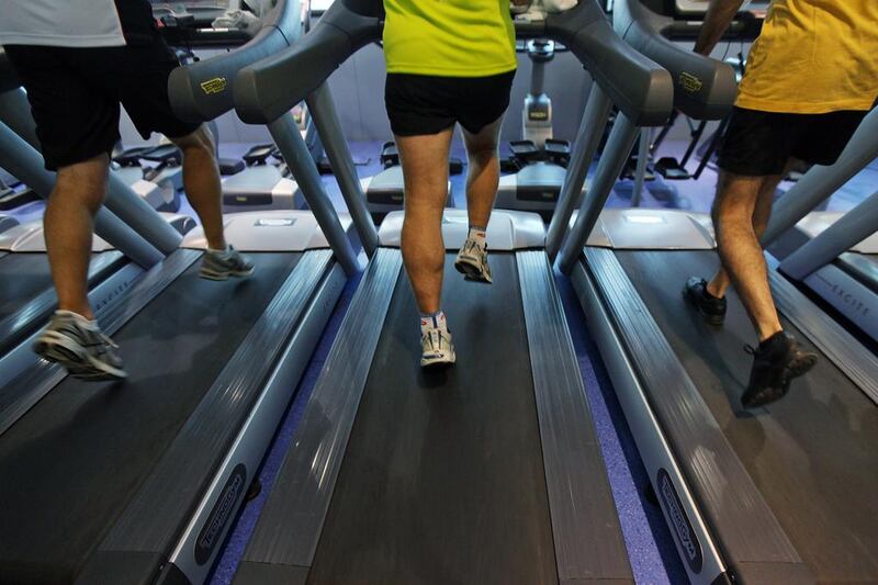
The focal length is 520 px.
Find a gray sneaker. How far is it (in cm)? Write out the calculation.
Pixel: (79, 348)
Edges: (43, 329), (126, 375)
Apparent size = √((126 - 43)² + (375 - 329)²) = 95 px
Actual size ≈ 27.1 cm
Depth = focal length · actual size / apparent size = 520 · 27.1 / 95 = 148.3 cm
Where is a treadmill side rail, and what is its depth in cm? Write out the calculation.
Pixel: (321, 439)
Edges: (265, 584), (393, 251)
Apparent size = √((393 - 265)² + (584 - 251)²) = 357 px
Actual size ≈ 99.3 cm
Depth = focal length · actual size / apparent size = 520 · 99.3 / 357 = 144.6 cm
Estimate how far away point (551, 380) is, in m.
1.640
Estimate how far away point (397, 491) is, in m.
1.338
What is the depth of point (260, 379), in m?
1.685
